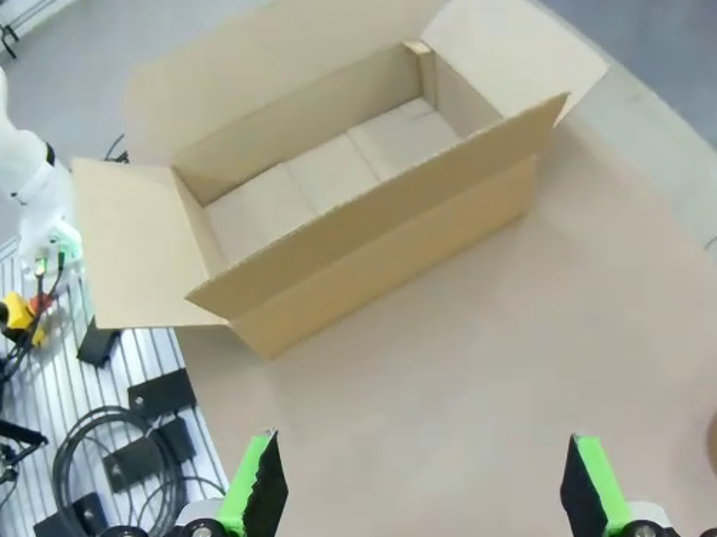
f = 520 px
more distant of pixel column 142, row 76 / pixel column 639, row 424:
Pixel column 142, row 76
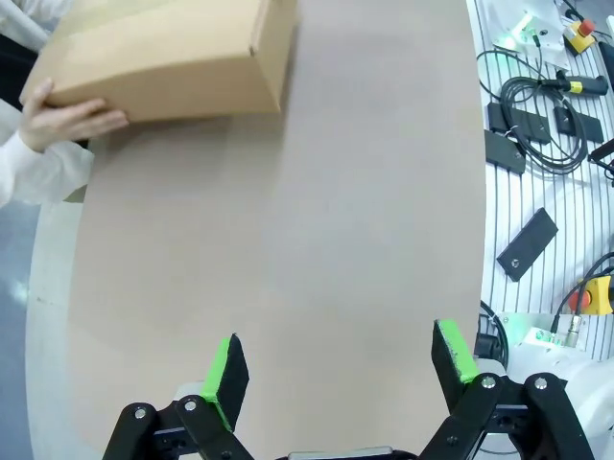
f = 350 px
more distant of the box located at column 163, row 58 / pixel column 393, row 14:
Pixel column 393, row 14
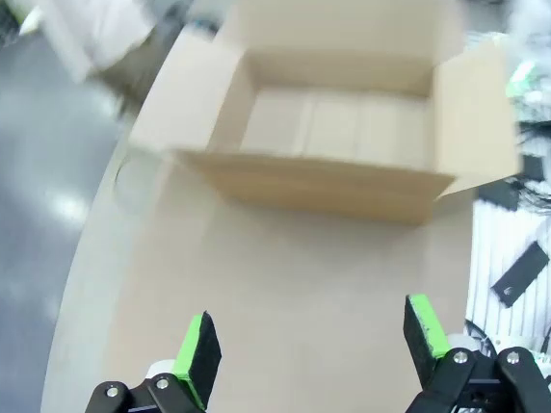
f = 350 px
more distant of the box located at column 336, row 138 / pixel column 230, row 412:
The box located at column 336, row 138
